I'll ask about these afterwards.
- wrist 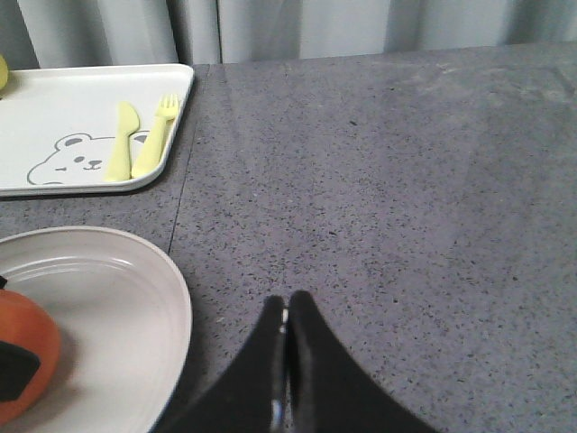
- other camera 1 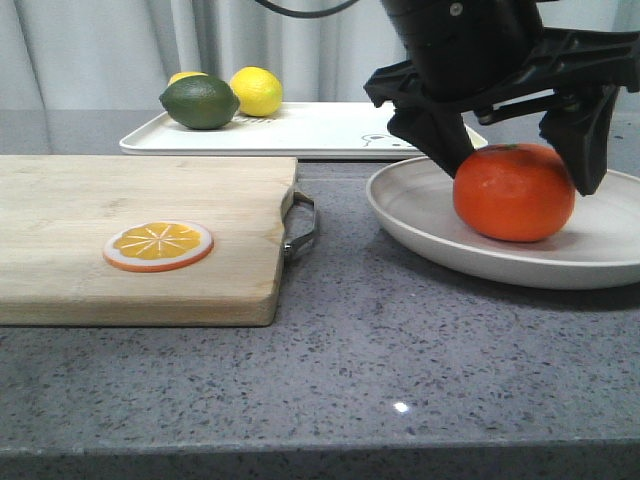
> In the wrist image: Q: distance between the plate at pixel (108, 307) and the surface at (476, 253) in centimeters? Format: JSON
{"answer_cm": 25.8}
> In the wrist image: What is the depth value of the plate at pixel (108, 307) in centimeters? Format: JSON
{"answer_cm": 29.6}
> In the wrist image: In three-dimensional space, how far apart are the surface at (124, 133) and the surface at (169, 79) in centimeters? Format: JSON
{"answer_cm": 14.2}
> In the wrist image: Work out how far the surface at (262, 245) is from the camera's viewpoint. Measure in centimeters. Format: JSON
{"answer_cm": 33.6}
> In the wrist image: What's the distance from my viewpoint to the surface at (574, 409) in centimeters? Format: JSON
{"answer_cm": 23.1}
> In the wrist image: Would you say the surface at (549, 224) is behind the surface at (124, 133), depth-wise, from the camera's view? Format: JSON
{"answer": false}
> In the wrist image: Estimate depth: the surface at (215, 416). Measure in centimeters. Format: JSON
{"answer_cm": 6.5}
